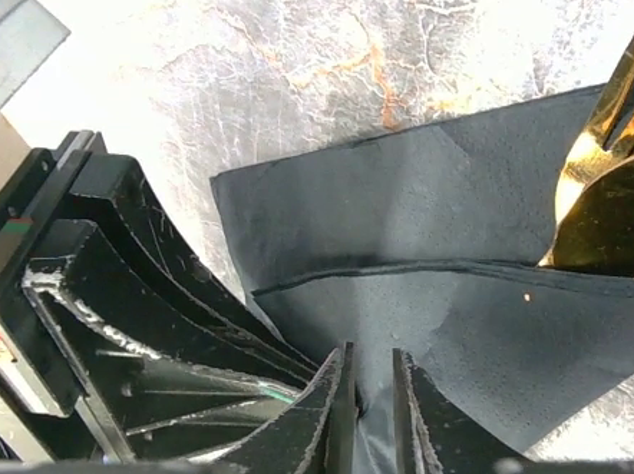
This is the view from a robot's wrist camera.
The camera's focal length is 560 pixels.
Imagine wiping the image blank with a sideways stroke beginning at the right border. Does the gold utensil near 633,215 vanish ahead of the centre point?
Yes
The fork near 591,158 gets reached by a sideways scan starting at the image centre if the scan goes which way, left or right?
Right
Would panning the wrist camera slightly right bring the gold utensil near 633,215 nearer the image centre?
Yes
